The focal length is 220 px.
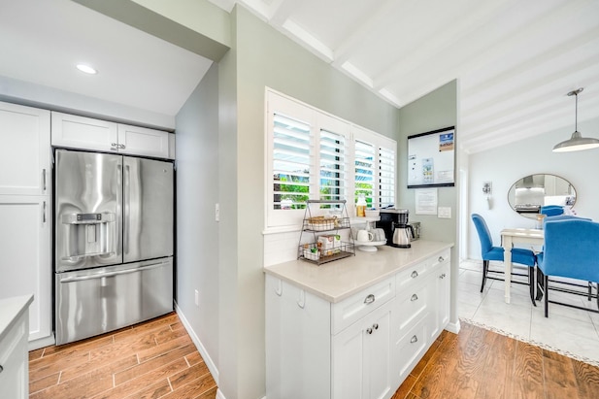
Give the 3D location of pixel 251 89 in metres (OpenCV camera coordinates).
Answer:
(-0.29, -0.66, 1.33)

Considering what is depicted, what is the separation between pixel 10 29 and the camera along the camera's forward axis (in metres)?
1.34

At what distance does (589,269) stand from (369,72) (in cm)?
301

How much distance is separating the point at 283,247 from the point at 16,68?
96.6 inches

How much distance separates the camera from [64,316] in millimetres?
2041

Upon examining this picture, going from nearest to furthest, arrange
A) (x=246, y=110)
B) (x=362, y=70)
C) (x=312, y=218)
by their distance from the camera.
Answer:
(x=246, y=110) → (x=312, y=218) → (x=362, y=70)

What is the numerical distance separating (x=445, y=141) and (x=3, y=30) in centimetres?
344

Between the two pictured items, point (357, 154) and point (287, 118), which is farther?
point (357, 154)

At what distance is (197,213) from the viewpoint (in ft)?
6.59

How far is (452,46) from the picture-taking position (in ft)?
6.05

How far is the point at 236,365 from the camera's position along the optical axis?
1293 mm

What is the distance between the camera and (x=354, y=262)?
4.97 ft

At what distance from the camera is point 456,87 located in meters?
2.17

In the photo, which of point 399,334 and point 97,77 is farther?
point 97,77

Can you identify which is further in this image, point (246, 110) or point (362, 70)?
point (362, 70)

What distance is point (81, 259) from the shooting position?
6.92 feet

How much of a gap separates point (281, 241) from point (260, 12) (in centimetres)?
143

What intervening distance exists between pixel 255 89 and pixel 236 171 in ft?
1.71

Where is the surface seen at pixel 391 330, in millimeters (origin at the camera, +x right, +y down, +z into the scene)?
(579, 820, 1359)

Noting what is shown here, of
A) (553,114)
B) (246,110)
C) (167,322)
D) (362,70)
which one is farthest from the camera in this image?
(553,114)

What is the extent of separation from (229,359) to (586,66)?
14.5 ft

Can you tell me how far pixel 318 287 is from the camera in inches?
42.1

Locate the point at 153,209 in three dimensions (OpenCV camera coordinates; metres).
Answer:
(-1.64, 0.11, 2.50)
